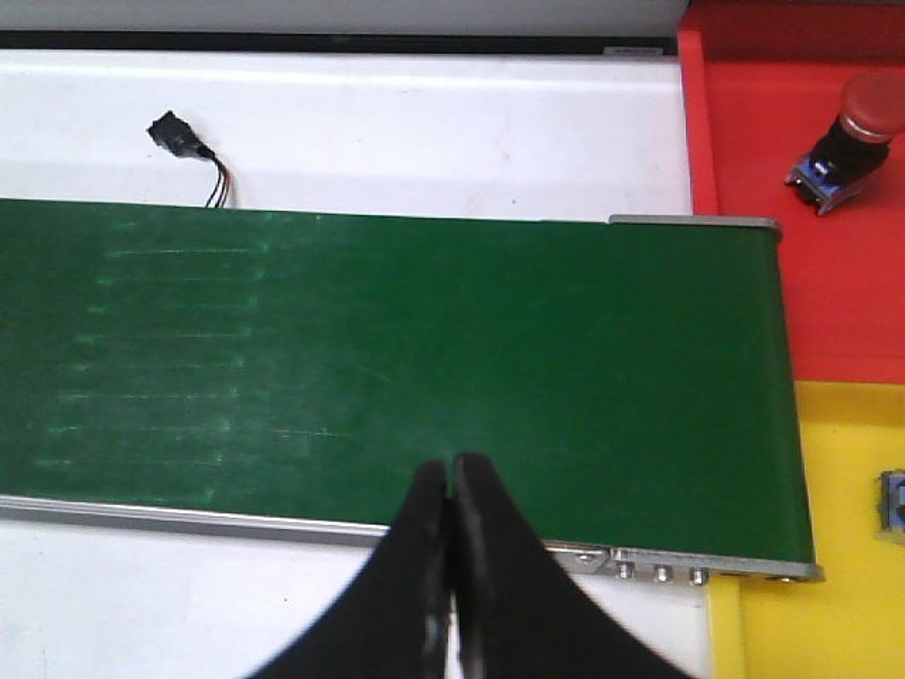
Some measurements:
Query: Looking at the picture, would you say the green belt at 396,367 is left or right of the red tray at 750,207?
Result: Left
Query: Could the fingertips reach the yellow tray at 842,616 by traveling at most 20 centimetres in a straight line? Reply YES or NO.
Result: NO
Query: Say whether the green belt at 396,367 appears up or down from the red tray at 750,207 in the image.
Result: Down
